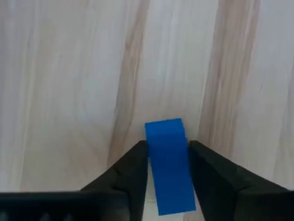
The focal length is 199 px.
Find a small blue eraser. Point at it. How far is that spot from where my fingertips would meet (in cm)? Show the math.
Where the fingertips would meet: at (166, 147), depth ≈ 11.0 cm
Small blue eraser: at (168, 166), depth ≈ 9.5 cm
Forward = object depth - fingertip depth = 9.5 - 11.0 = -1.5 cm
Right of the fingertips ≈ 0.0 cm
Down from the fingertips ≈ 0.6 cm
Distance = √(forward² + right² + down²) = √((-1.5)² + 0.0² + 0.6²) = 1.6 cm
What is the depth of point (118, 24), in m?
0.10
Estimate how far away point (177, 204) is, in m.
0.09
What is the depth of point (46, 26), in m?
0.10
